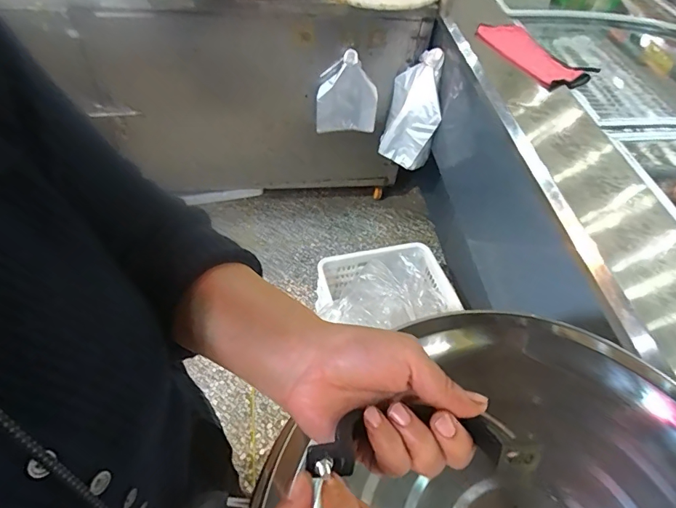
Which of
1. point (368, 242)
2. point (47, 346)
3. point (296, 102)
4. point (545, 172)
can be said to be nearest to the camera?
point (47, 346)

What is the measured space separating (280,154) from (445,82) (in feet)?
2.01

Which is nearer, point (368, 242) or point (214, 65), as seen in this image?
point (214, 65)

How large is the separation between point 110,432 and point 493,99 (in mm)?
1035

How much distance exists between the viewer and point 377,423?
9.20 inches

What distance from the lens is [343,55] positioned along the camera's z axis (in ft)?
4.45

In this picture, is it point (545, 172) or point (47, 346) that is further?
point (545, 172)

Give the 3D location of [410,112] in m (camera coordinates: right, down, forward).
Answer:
(0.229, -0.447, 1.412)

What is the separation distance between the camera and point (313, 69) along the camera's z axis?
1.41 m

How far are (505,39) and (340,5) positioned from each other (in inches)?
18.75

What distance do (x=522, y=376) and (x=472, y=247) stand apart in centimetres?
115.0

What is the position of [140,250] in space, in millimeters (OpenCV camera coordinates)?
(-131, -2, 298)

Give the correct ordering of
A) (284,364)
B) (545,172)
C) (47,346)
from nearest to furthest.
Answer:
(47,346), (284,364), (545,172)

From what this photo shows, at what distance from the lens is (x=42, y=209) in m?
0.23

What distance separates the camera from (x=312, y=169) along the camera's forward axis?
164.0cm

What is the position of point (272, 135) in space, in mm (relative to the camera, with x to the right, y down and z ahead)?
(-229, -418, 1571)

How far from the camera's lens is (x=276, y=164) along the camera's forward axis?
5.347 ft

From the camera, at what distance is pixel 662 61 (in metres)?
1.77

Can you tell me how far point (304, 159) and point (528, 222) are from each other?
2.565 feet

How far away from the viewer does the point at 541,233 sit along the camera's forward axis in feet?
4.39

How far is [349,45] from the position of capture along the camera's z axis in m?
1.33

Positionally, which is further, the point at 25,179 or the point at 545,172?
the point at 545,172

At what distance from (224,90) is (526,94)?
0.96m
